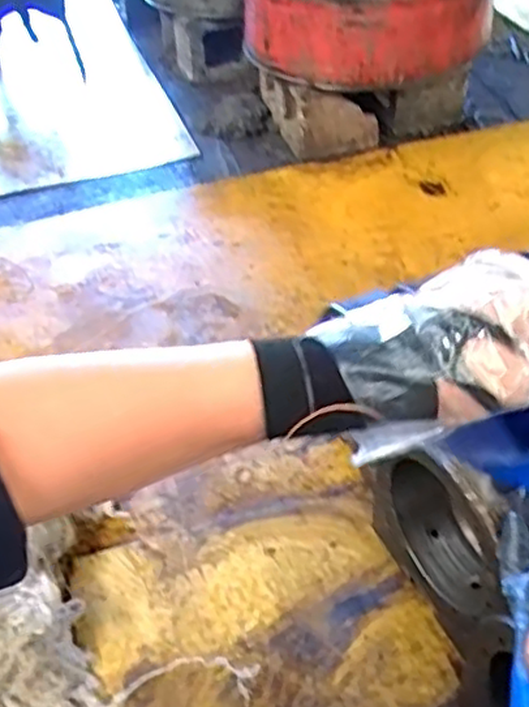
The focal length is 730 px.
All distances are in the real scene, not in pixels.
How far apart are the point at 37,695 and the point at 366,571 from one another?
1.335 feet

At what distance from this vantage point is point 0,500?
1.072 ft

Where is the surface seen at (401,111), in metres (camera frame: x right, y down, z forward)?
(0.323, -0.568, 1.715)

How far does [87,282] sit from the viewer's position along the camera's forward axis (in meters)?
1.381

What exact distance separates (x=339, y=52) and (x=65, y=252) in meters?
0.686

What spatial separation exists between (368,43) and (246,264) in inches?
20.42

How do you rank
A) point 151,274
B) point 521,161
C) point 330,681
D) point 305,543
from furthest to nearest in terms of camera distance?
point 521,161, point 151,274, point 305,543, point 330,681

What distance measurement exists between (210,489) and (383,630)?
0.980 feet

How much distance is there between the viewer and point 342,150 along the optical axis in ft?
5.433

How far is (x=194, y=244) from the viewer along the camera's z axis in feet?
4.838

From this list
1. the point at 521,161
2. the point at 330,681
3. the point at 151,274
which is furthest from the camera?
the point at 521,161

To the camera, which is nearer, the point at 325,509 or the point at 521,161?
the point at 325,509

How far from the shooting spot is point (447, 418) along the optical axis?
36.3 cm

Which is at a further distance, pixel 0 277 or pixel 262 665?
pixel 0 277

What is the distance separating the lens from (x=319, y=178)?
1.600 meters

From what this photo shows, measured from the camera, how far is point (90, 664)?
0.843 m

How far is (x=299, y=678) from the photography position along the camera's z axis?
2.758 feet

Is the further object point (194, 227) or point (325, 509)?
point (194, 227)

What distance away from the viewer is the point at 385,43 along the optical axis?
147.7 cm

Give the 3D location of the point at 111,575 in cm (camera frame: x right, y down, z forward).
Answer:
(-19.6, 28.3, 94.1)

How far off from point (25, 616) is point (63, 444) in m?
0.541

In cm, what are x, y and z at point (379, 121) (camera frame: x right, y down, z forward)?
(27.1, -54.4, 171.6)

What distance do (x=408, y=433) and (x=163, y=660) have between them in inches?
23.98
